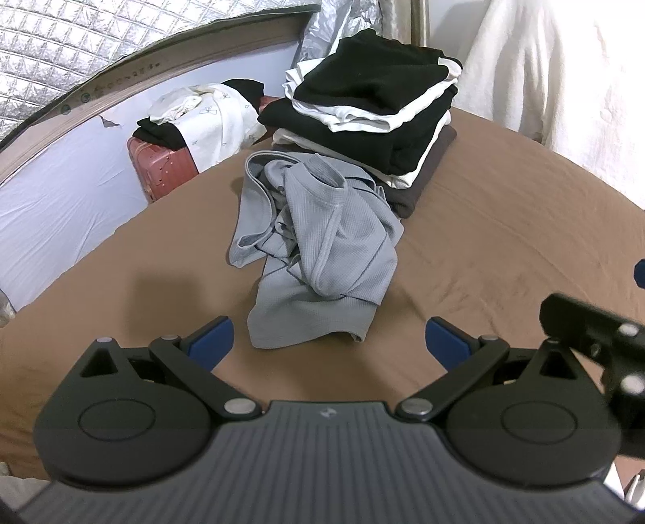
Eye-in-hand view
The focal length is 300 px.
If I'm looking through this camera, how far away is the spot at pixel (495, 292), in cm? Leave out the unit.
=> 36
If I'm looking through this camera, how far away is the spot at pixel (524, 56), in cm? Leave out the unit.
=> 52
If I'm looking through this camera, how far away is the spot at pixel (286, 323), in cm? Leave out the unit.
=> 34
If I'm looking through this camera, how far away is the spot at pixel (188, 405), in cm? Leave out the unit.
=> 6
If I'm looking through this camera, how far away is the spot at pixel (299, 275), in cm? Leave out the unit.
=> 37
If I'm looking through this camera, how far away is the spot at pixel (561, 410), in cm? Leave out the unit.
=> 5
